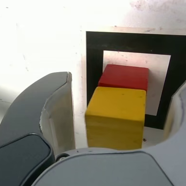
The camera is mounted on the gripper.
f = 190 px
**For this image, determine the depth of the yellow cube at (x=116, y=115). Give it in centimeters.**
Looks like 13.0 centimeters.

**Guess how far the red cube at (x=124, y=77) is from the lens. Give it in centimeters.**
17.2 centimeters from the camera.

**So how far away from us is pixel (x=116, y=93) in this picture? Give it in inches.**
Roughly 5.9 inches.

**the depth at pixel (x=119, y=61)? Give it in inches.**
7.6 inches, roughly.

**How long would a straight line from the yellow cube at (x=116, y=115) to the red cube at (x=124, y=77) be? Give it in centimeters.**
Roughly 5.3 centimeters.

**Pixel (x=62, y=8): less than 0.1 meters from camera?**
no

